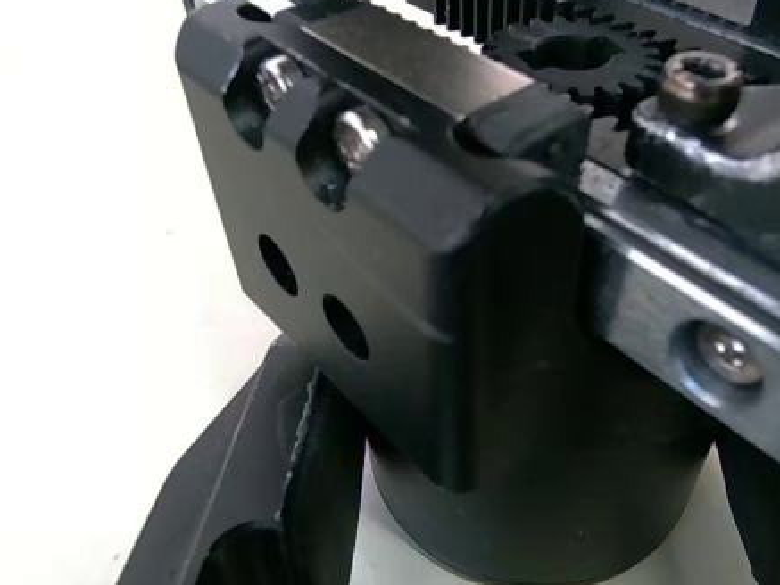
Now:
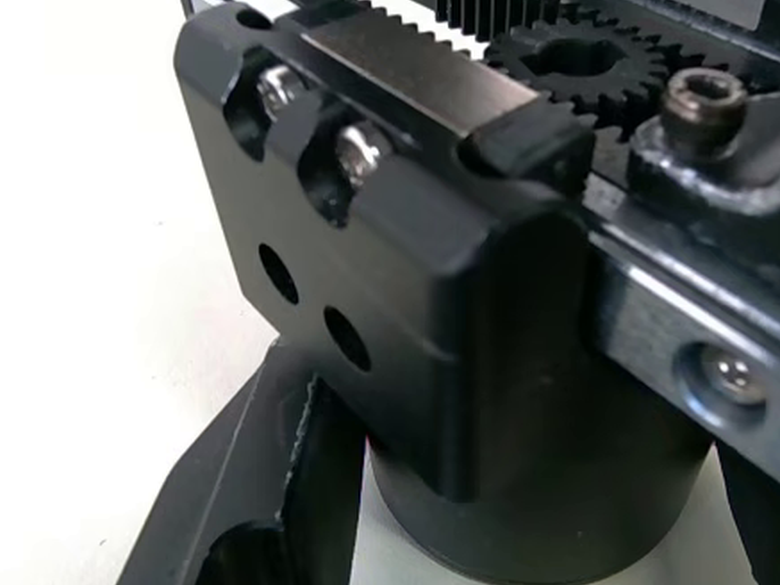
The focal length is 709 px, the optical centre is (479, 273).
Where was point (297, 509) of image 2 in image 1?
on the gripper
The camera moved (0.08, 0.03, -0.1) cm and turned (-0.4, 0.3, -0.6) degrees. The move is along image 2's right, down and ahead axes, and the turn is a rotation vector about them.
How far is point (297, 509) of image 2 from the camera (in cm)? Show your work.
Match in image 1: it moves with the camera, so can't triangulate
Depth ≈ 6.1 cm
